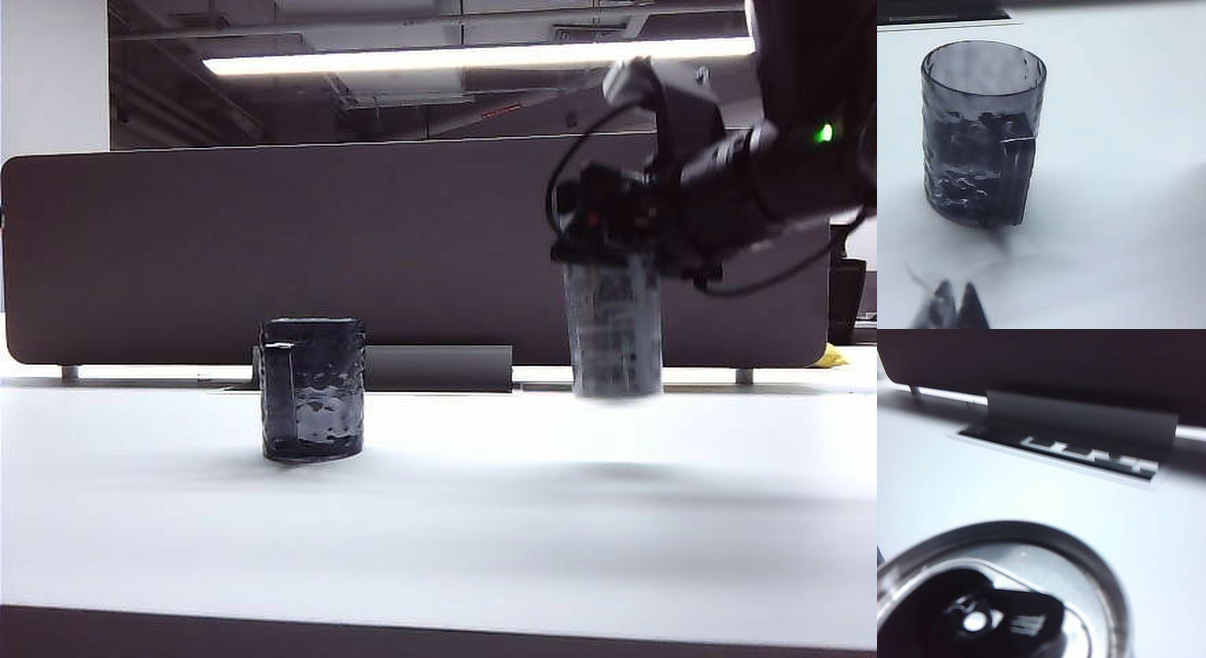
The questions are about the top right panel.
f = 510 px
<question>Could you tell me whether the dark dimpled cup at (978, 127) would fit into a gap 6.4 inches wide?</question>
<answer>yep</answer>
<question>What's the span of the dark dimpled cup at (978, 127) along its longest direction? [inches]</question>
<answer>4.8</answer>
